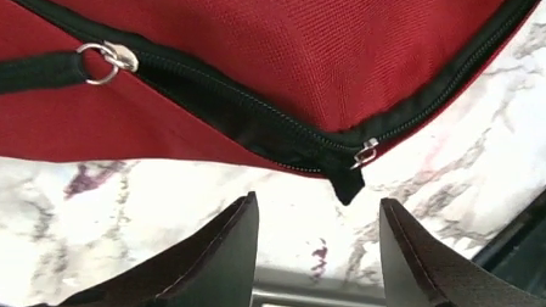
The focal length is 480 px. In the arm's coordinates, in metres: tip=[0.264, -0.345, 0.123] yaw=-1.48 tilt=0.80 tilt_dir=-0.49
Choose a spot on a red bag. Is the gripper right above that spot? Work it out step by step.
Red bag: pixel (242, 7)
Spot straight below the gripper: (222, 143)
Error right in the image ~ -0.018 m, ignoring height (the point only appears right of the landing spot because of the viewpoint)
Error up in the image ~ 0.061 m
Image right, in the arm's axes = (cos(yaw), sin(yaw)) = (cos(-1.48), sin(-1.48)) = (0.091, -0.996)
Image up, in the arm's axes = (-sin(yaw), cos(yaw)) = (0.996, 0.091)
Move = error right * image right + error up * image up = -0.018 * (0.091, -0.996) + 0.061 * (0.996, 0.091) = (0.059, 0.023) m
Goal = tip + move = (0.264, -0.345) + (0.059, 0.023) = (0.323, -0.322) m
Distance to move = sqrt(0.059**2 + 0.023**2) = 0.063 m
Lined up (within 0.02 m)? 0.063 >= 0.02, so no
